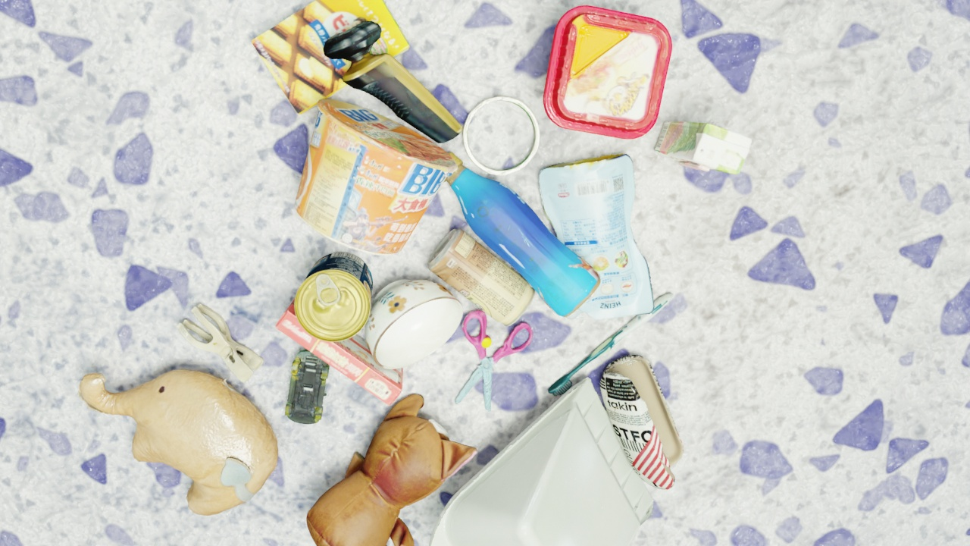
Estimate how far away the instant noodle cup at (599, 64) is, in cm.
71.4
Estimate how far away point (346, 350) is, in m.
0.769
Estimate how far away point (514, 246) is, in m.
0.733
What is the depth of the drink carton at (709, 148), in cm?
74.1
